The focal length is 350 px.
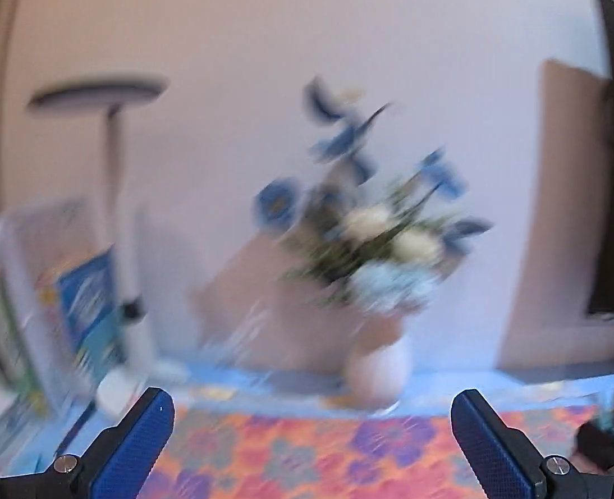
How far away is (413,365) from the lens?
0.542 meters

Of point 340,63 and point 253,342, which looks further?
point 253,342

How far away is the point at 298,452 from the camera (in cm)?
36.5

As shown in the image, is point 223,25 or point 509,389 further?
point 509,389

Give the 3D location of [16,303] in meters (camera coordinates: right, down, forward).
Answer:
(-0.353, 0.052, 0.305)

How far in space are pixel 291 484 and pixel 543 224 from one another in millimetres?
529

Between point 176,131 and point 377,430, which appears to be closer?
point 377,430

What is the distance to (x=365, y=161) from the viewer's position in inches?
17.96

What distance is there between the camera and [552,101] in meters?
0.413

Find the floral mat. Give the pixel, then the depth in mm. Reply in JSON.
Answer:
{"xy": [314, 480], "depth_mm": 325}

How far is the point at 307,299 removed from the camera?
51.8cm

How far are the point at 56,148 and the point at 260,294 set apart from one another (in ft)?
1.445

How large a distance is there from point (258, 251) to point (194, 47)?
1.062 ft

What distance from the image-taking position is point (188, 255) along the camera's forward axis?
1.659ft

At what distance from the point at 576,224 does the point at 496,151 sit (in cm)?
20.6

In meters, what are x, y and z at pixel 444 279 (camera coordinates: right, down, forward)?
(0.211, 0.043, 0.500)

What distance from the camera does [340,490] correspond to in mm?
310

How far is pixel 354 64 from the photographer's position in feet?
1.391
